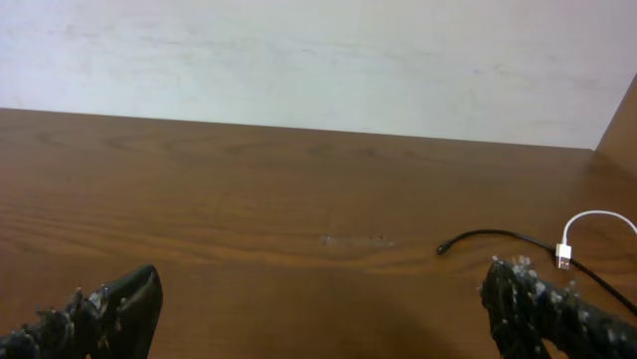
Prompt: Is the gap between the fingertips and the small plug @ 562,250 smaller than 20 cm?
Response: nope

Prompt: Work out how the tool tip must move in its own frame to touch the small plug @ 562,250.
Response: right 26.9 cm, then down 14.6 cm, then forward 21.6 cm

